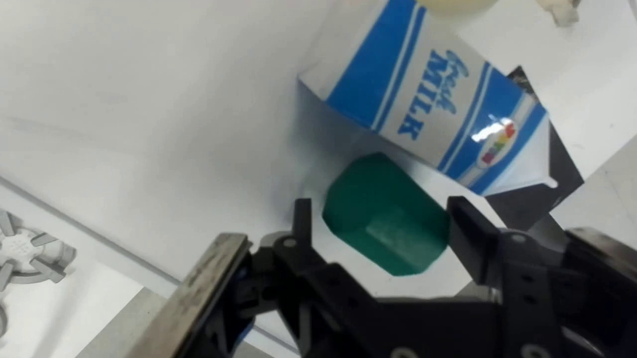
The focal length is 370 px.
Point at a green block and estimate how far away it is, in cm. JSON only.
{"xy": [385, 216], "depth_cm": 14.5}
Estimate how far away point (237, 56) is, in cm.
13.8
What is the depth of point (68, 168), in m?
0.139
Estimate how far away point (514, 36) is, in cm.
15.7
